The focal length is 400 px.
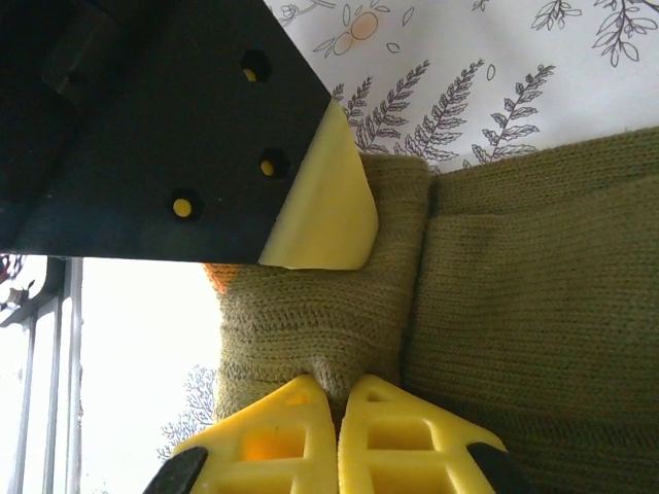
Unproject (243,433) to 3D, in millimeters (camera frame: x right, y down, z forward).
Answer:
(-15, 32, 68)

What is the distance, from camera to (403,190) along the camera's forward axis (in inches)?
4.11

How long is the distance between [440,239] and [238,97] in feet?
0.208

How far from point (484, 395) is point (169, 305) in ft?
0.437

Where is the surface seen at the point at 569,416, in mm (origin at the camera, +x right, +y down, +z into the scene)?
(48, 35, 81)

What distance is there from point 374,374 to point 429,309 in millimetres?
23

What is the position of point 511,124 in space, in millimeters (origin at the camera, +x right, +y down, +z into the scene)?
(49, -34, 109)

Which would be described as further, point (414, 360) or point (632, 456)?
point (414, 360)

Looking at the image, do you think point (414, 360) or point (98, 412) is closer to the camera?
point (414, 360)

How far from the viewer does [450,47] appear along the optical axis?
127 millimetres

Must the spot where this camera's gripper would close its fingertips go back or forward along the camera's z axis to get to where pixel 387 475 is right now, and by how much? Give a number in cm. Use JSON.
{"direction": "back", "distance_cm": 3.5}

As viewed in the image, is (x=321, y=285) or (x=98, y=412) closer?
(x=321, y=285)

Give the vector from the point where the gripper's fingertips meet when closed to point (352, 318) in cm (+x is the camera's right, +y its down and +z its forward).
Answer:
(0.3, -2.0, -0.4)

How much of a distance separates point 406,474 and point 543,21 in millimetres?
121

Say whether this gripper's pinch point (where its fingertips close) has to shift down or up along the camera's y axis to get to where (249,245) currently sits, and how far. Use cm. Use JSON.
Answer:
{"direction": "up", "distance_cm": 3.6}

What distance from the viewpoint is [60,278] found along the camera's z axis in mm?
234

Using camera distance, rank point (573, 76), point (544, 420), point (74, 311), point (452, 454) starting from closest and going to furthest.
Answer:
1. point (452, 454)
2. point (544, 420)
3. point (573, 76)
4. point (74, 311)

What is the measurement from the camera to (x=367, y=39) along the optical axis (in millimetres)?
148

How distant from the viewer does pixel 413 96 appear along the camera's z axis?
13.0cm

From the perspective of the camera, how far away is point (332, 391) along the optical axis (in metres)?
0.082

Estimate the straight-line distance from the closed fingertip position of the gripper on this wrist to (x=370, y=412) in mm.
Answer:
22

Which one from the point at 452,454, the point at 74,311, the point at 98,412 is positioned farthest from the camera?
the point at 74,311

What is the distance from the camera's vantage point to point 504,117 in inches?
4.37

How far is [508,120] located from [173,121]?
8.9cm

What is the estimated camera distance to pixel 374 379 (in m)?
0.089

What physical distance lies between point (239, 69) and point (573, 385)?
0.088 metres

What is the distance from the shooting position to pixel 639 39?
9.7 cm
